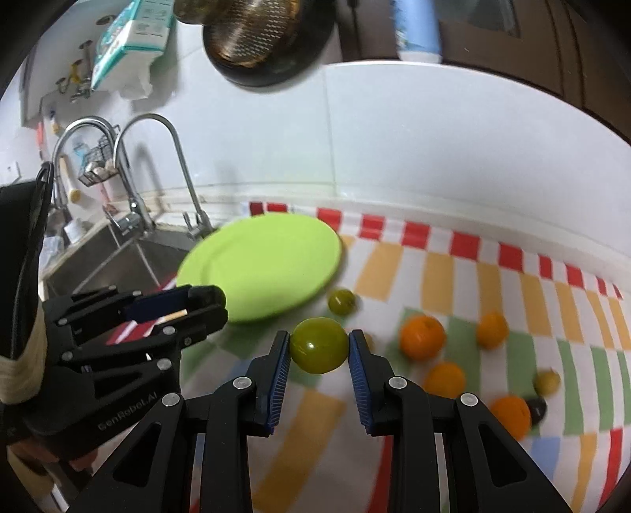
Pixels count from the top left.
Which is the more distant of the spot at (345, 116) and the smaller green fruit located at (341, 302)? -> The spot at (345, 116).
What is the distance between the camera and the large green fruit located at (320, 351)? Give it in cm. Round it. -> 10 centimeters.
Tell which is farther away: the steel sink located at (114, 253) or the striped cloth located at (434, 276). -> The steel sink.
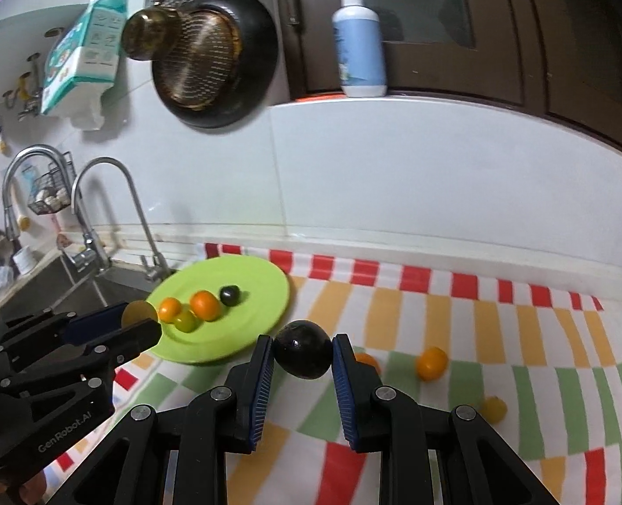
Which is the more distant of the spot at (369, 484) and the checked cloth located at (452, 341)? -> The checked cloth located at (452, 341).
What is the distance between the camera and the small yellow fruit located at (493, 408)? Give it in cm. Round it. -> 17 centimeters.
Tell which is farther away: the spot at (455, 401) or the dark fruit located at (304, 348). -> The spot at (455, 401).
